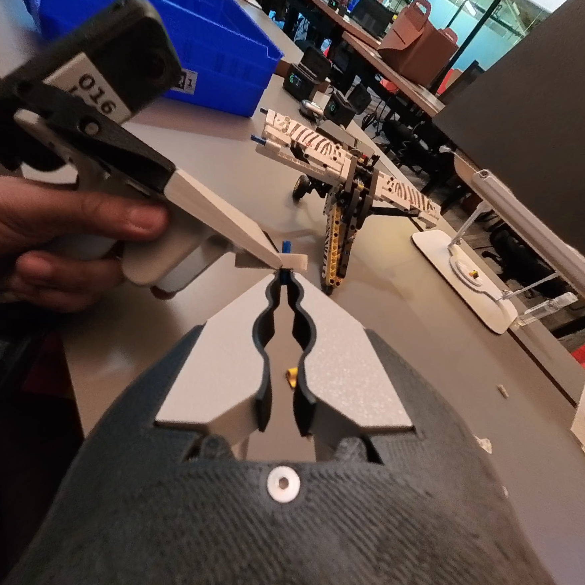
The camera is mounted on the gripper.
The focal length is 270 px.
<question>At what distance from the camera does point 350,359 appear?</question>
<answer>82 mm</answer>
<question>At what distance from the camera does point 573,511 appear?</question>
<answer>292 mm</answer>
<question>At what distance from the camera does point 193,368 appear?</question>
<answer>77 mm</answer>
<question>At what distance from the camera does point 400,406 appear?</question>
<answer>68 mm</answer>
<question>At what distance from the camera does point 488,407 appear?</question>
<answer>327 mm</answer>
<question>At what distance from the camera does point 564,538 appear?</question>
<answer>264 mm</answer>
<question>Please tell me the depth of point 372,15 as seen from the camera.</question>
<answer>2588 mm</answer>
